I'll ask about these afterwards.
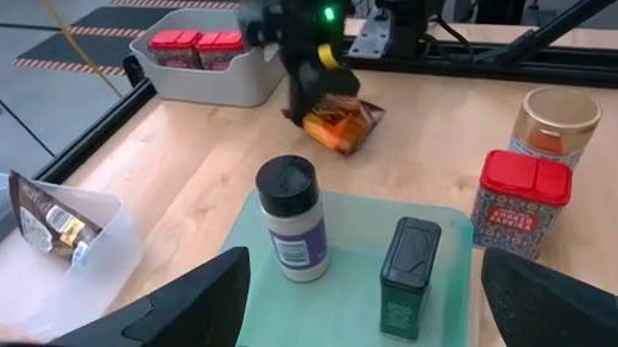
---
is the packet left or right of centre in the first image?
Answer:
left
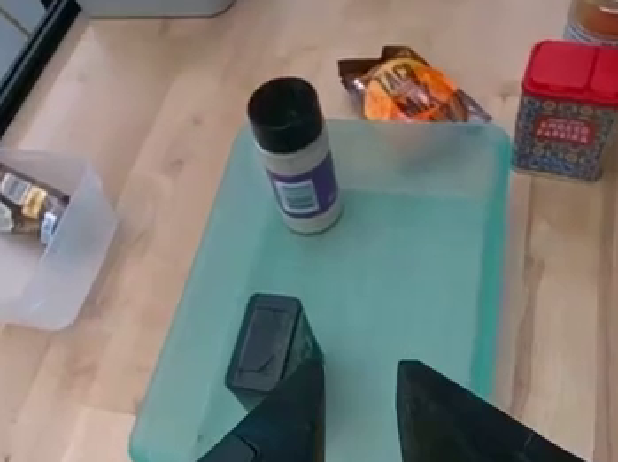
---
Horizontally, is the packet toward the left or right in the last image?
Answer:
left
